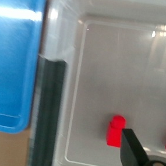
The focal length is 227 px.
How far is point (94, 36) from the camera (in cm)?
45.4
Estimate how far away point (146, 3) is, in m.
0.283
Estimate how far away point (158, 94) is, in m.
0.455
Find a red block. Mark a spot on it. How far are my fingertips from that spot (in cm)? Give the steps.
Where the fingertips would meet: pixel (54, 141), depth: about 16.4 cm
Red block: pixel (115, 130), depth: about 43.7 cm
Forward = object depth - fingertip depth = 43.7 - 16.4 = 27.3 cm
Right of the fingertips: about 10.2 cm
Down from the fingertips: about 8.3 cm
Straight-line distance = sqrt(forward^2 + right^2 + down^2) = sqrt(27.3^2 + 10.2^2 + 8.3^2) = 30.3 cm
